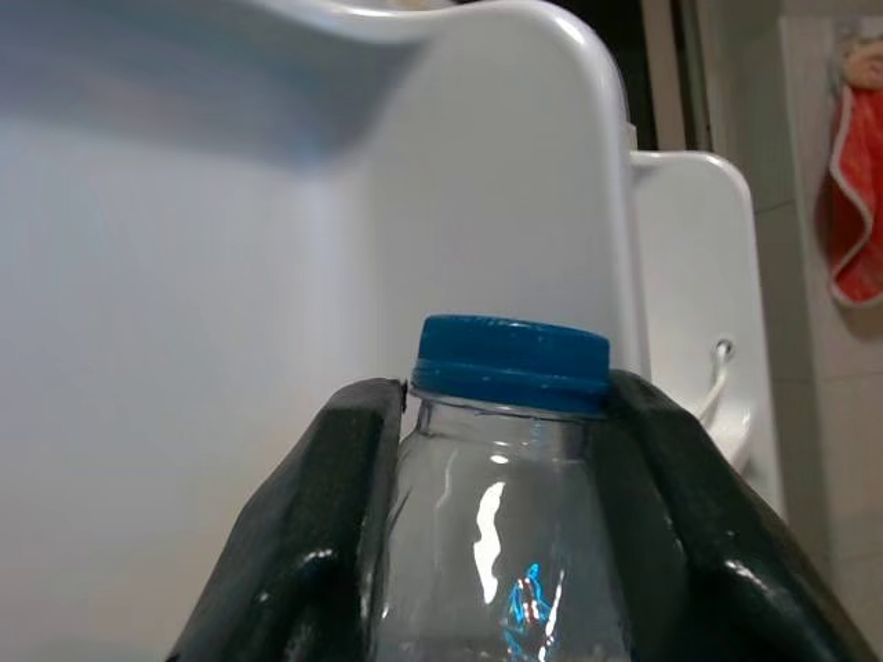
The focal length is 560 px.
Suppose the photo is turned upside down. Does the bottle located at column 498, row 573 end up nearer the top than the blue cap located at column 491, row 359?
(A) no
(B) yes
B
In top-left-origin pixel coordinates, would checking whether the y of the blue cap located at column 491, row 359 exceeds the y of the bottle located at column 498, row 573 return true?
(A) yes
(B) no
B
